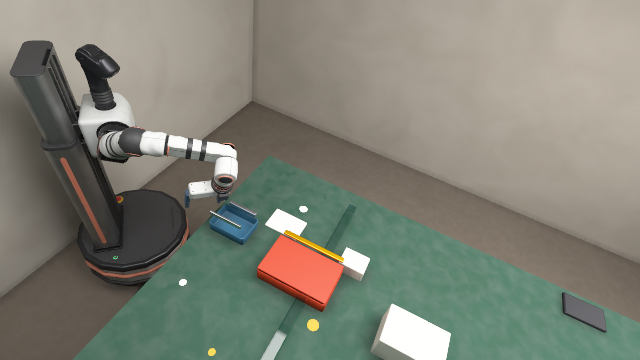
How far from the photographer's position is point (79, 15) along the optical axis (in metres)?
1.43

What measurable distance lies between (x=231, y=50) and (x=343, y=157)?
1.14 metres

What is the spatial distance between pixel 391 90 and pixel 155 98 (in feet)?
5.03

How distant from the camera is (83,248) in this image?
1614 mm

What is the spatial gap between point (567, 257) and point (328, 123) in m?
1.97

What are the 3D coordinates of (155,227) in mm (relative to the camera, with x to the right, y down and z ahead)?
(-833, 240, 1751)

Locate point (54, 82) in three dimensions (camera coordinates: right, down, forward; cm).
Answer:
(-85.0, -31.2, 110.7)

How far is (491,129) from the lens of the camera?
90.68 inches

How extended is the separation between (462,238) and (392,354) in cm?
158.5

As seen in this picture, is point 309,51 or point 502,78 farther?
point 309,51

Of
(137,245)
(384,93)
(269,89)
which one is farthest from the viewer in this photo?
(269,89)

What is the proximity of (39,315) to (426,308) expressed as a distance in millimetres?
1732

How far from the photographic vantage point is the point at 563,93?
1996mm

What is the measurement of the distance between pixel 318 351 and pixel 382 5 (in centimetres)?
197.8

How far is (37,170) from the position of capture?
5.056 feet

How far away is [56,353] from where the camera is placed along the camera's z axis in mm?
1513

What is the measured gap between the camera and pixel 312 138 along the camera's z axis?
9.303 ft

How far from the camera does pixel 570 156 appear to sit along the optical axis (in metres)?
2.19

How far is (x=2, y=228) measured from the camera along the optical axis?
150.5 cm

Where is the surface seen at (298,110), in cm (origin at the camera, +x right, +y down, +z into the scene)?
(-18.1, -58.6, 291.4)

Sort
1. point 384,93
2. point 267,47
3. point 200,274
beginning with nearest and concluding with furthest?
point 200,274
point 384,93
point 267,47

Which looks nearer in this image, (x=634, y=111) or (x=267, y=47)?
(x=634, y=111)

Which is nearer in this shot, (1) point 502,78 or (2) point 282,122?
(1) point 502,78
